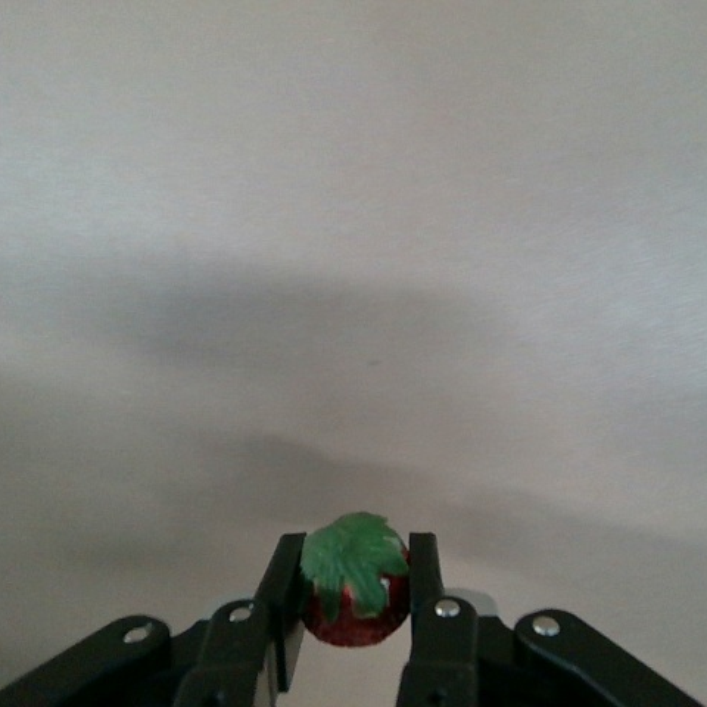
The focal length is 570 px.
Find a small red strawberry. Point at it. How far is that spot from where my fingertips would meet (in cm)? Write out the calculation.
Where the fingertips would meet: pixel (358, 563), depth ≈ 16.4 cm
Small red strawberry: pixel (354, 560), depth ≈ 13.1 cm
Ahead = object depth − fingertip depth = 13.1 − 16.4 = -3.3 cm
Right of the fingertips ≈ 0.1 cm
Down from the fingertips ≈ -1.3 cm
Straight-line distance = √(ahead² + right² + down²) = √((-3.3)² + 0.1² + (-1.3)²) = 3.5 cm
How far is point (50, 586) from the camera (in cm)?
24.8
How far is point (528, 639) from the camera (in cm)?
10.5
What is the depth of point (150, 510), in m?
0.239
